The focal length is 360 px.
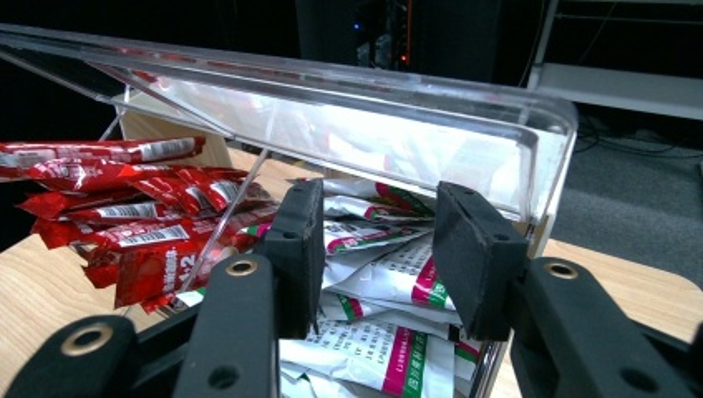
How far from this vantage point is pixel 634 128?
1.78 metres

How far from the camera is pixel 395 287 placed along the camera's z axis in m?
0.15

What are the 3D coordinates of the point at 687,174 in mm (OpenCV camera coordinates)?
(1416, -100, 1507)

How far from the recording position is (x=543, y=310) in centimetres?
6.2

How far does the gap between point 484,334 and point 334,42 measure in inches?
57.64

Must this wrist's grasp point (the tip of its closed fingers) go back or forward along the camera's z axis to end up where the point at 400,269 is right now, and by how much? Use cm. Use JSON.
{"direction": "forward", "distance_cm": 3.6}

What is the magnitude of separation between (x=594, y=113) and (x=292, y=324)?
2.27 metres

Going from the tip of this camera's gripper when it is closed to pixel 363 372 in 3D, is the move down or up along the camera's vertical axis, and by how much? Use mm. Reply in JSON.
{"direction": "down", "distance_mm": 57}

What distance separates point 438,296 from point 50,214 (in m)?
0.20

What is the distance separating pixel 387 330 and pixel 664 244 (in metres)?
1.53

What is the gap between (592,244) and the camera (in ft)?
4.15

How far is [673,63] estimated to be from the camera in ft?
4.70

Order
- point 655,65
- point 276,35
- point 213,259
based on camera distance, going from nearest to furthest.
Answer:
point 213,259 → point 276,35 → point 655,65

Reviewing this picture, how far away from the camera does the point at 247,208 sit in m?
0.21

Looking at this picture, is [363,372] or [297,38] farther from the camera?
[297,38]

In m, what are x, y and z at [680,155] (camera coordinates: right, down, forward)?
(1.488, -0.197, 1.615)

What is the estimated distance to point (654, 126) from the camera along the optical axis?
1749 mm

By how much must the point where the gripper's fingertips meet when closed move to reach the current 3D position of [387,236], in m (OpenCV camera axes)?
(0.007, 0.010, 0.047)

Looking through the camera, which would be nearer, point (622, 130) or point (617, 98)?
point (617, 98)

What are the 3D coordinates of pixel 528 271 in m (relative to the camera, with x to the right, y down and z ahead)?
(0.035, 0.014, 0.071)

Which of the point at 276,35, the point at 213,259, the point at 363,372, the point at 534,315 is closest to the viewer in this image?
the point at 534,315

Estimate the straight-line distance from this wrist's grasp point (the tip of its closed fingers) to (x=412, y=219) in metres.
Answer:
0.07

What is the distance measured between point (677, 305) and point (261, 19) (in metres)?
1.29

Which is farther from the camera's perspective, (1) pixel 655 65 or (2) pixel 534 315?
(1) pixel 655 65

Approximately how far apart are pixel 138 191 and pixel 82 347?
0.20 m

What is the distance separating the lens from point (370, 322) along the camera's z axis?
157mm

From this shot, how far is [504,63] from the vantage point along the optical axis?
1.64 meters
